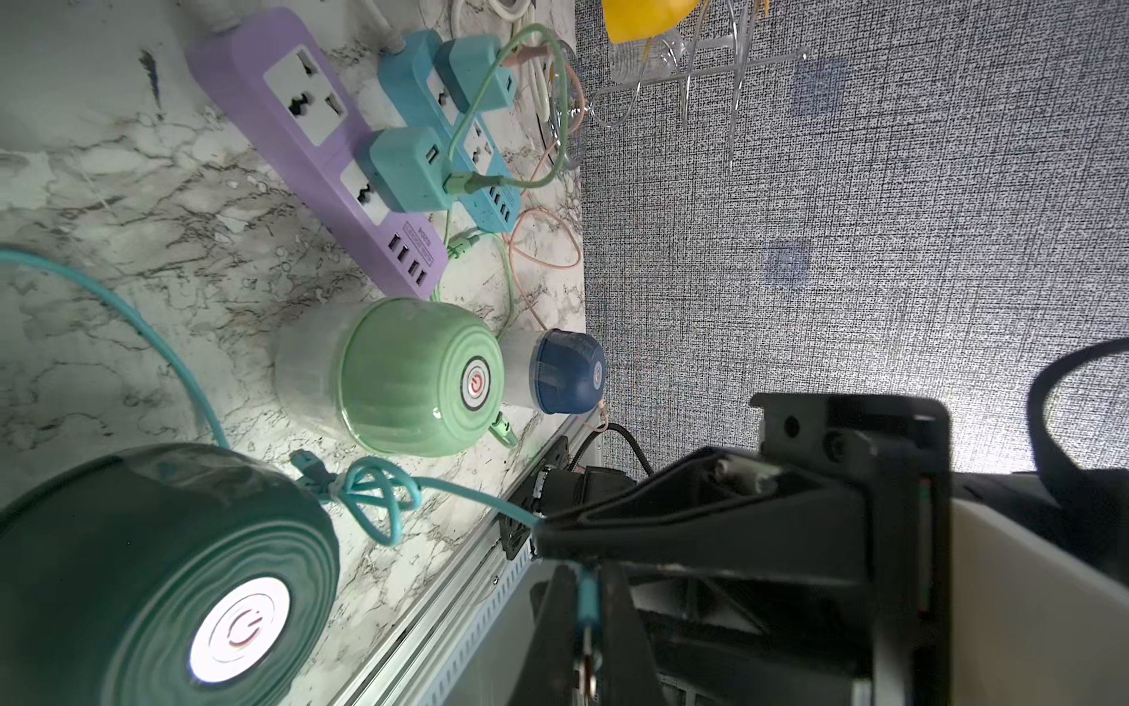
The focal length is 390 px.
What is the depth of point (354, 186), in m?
0.232
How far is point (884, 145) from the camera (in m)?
0.549
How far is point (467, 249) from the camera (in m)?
0.388
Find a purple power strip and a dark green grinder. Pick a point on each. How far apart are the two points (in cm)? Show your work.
Purple power strip: pixel (287, 140), depth ≈ 19.9 cm
Dark green grinder: pixel (153, 568), depth ≈ 10.0 cm
Offset across the image ≈ 15.9 cm
Depth offset = 19.9 − 10.0 = 9.9 cm
Distance = √(offset across the image² + depth offset²) = √(15.9² + 9.9²) = 18.7 cm
